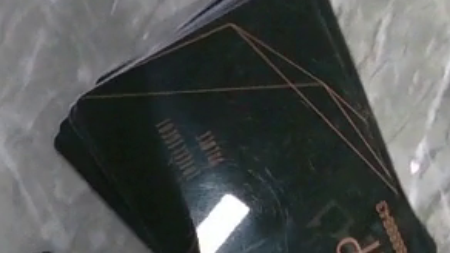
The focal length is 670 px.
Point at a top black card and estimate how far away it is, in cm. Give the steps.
Pixel: (222, 141)
Edges: (141, 240), (371, 114)
Size in pixels = sqrt((371 - 141)^2 + (240 - 114)^2) = 262 px
Real size: about 5.8 cm
Depth = focal length * real size / size in pixels = 670 * 5.8 / 262 = 14.8 cm
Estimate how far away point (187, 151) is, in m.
0.144
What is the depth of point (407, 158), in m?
0.159
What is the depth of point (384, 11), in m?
0.146
